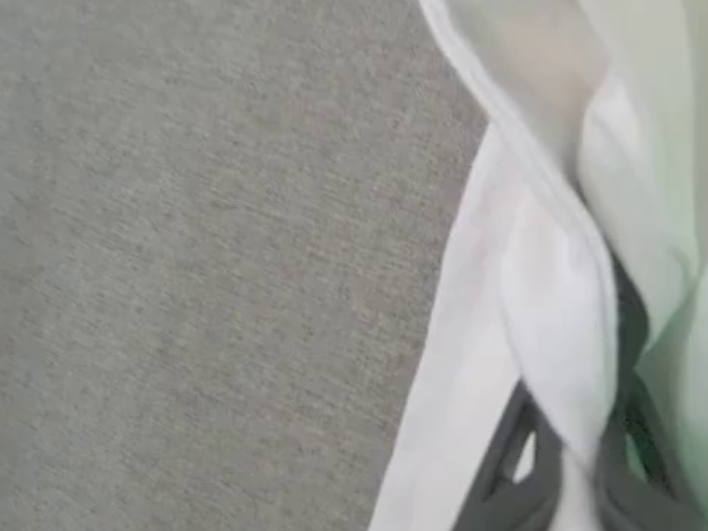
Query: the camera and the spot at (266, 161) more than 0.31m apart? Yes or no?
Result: no
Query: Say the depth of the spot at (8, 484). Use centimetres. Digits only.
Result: 23.1
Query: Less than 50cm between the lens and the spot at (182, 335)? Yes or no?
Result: yes
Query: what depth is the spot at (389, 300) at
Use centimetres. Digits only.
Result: 17.2
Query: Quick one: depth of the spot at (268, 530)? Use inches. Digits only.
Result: 7.0
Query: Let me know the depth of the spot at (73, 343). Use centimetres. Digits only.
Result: 22.5
